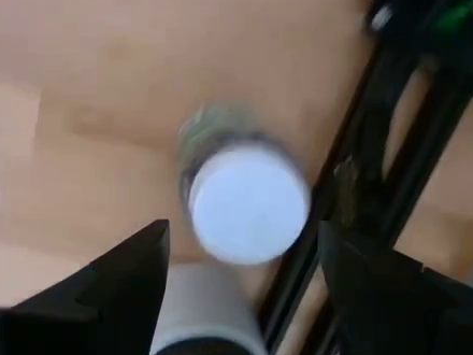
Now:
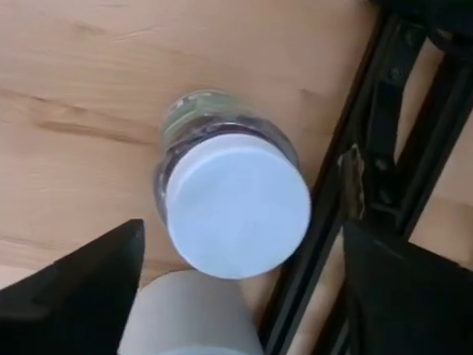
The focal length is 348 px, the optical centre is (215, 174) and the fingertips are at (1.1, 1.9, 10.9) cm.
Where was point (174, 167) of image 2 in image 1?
[196, 174]
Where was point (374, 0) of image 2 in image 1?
[370, 35]
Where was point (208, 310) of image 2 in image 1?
[214, 296]
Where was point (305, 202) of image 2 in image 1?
[302, 205]
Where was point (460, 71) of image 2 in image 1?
[445, 97]
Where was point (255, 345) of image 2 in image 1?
[255, 330]
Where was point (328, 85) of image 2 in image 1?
[329, 102]
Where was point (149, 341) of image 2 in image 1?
[164, 321]
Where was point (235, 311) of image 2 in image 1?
[236, 298]
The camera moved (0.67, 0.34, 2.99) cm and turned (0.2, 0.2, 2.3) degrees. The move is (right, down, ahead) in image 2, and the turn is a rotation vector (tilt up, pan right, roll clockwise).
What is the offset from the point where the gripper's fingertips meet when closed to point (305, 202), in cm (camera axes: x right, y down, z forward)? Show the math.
Same point in image 1: (302, 205)
Lens distortion: small
With the camera's turn undone = (302, 205) rotated by (-0.2, -0.2, -2.3) degrees = (302, 203)
Parallax in x = 302 − 305 = -3 px, too small to triangulate
Estimated depth ≈ 12.5 cm
Right of the camera = (x − centre x) × depth ÷ focal length = (305 − 215) × 12.5 ÷ 348 = 3.2 cm
Down from the camera = (y − centre y) × depth ÷ focal length = (202 − 174) × 12.5 ÷ 348 = 1.0 cm
From the fingertips = (right, down, depth) − fingertips = (3.2, 1.0, 12.5) − (1.1, 1.9, 10.9) = (2.1, -0.9, 1.6) cm
Would the fingertips close on that exact spot? no
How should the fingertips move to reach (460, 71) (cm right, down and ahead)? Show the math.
Same point in image 1: (445, 97)
Lens distortion: small
With the camera's turn undone = (445, 97) rotated by (-0.2, -0.2, -2.3) degrees = (440, 89)
Parallax in x = 440 − 460 = -20 px
Pixels from centre = 440 − 215 = 225 px
Depth = (focal length × move right − pixels from centre × move ahead) ÷ parallax = (348 × 0.67 − 225 × 2.99) ÷ (-20) = (233.16 − 672.75) ÷ (-20) = -439.59 ÷ (-20) = 22.0 cm
Right of the camera ≈ 15.7 cm
Down from the camera ≈ -6.6 cm
From the fingertips = (right, down, depth) − fingertips = (15.7, -6.6, 22.0) − (1.1, 1.9, 10.9) = (14.6, -8.5, 11.1) cm
Would the fingertips close on that exact spot? no
